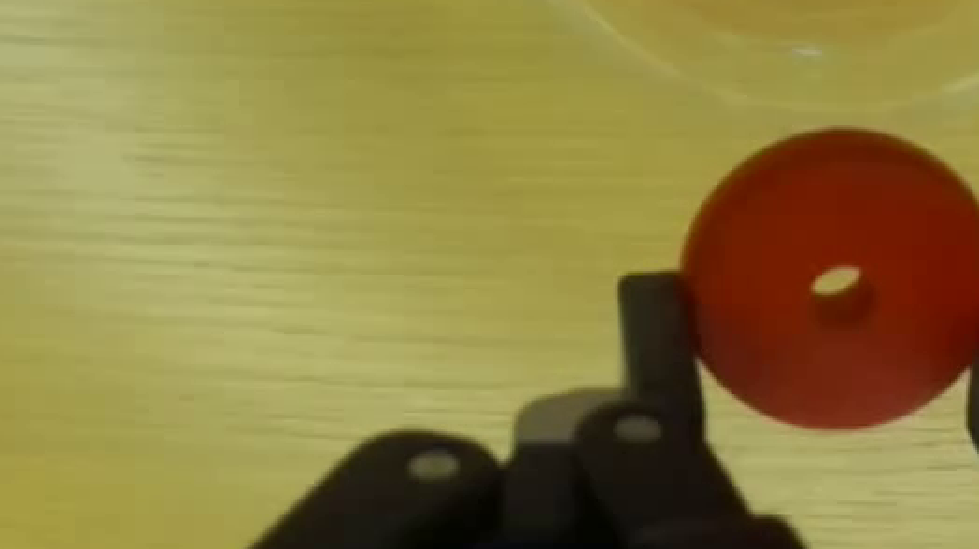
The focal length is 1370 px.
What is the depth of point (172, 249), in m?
0.327
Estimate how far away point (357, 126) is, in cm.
31.1
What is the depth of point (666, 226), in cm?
31.7
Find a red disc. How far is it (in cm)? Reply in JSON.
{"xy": [845, 247], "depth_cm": 15.7}
